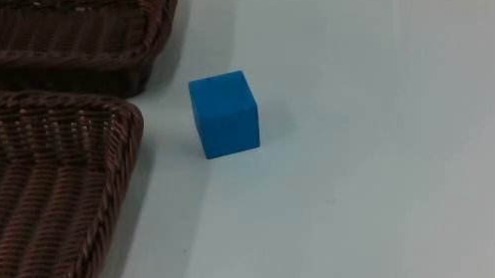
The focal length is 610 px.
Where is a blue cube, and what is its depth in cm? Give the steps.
Pixel: (224, 104)
Opposite edges: (217, 76), (234, 152)
Apparent span = sqrt((234 - 217)**2 + (152 - 76)**2) = 78 px
True span ~ 6.6 cm
Distance from the camera = focal length * true span / apparent span = 610 * 6.6 / 78 = 51.6 cm
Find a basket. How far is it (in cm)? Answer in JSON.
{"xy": [42, 161], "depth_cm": 51.1}
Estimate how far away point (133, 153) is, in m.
0.455
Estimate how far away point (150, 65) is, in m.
0.548
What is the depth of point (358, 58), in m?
0.606
